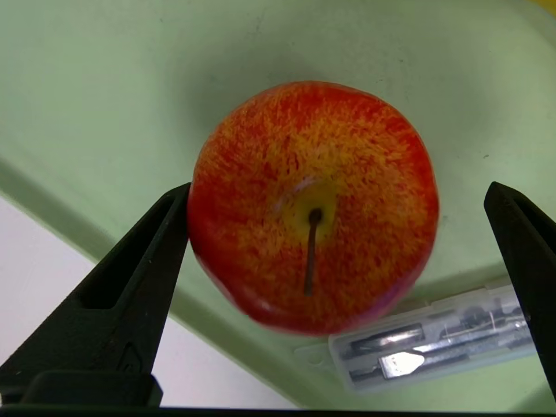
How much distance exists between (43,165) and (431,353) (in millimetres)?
197

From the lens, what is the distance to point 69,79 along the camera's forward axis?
0.544ft

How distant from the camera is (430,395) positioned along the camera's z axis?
0.619ft

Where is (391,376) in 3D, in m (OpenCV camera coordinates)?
(0.053, 0.079, 0.172)

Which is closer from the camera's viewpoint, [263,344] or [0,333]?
[263,344]

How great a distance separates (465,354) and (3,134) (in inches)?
9.13

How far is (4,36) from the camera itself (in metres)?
0.164

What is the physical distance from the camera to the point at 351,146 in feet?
0.278

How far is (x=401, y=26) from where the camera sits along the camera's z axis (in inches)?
5.60

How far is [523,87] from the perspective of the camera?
14.2 centimetres

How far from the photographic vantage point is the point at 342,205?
8.8 centimetres

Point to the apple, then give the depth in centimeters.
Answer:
(312, 206), 8.9 centimeters

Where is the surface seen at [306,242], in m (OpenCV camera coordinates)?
(0.007, 0.008, 0.090)

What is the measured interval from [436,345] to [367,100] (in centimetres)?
12.8

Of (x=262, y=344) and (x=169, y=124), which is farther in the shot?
(x=262, y=344)

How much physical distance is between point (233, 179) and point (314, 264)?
0.028 metres

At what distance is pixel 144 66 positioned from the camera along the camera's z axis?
160mm
